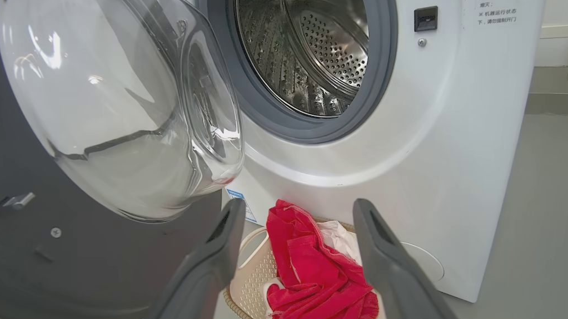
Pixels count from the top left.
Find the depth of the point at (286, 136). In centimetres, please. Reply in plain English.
It's roughly 52.2 cm from the lens.

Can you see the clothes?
Yep.

